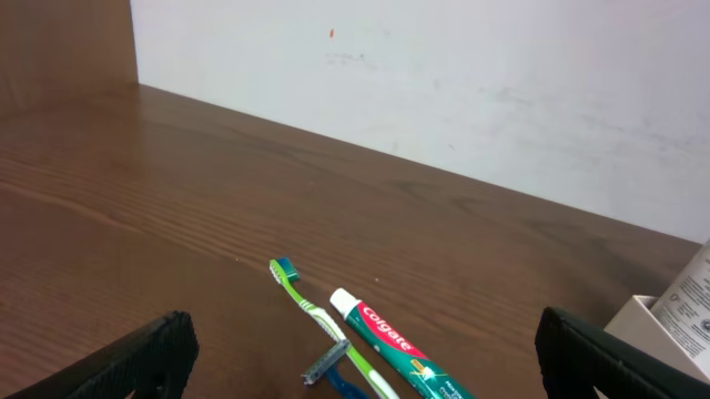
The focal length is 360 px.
### whats the distance gripper tips -> the toothpaste tube
Something like 196mm.

### How far must the arm move sideways so the gripper is aligned with the green toothbrush?
69mm to the left, approximately.

### Would the gripper still be short of the green toothbrush after advancing 310mm in the direction it points?
No.

